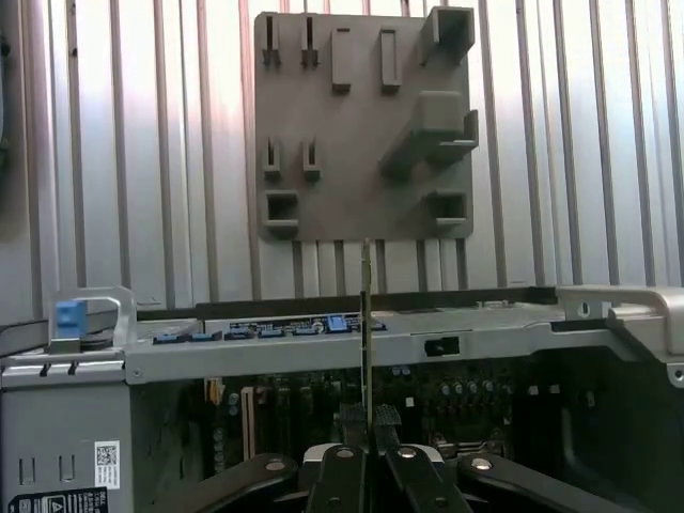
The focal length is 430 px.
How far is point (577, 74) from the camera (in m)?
0.431
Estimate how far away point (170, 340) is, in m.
0.247
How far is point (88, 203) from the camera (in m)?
0.388
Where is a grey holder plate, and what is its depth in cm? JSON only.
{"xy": [367, 125], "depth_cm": 40.4}
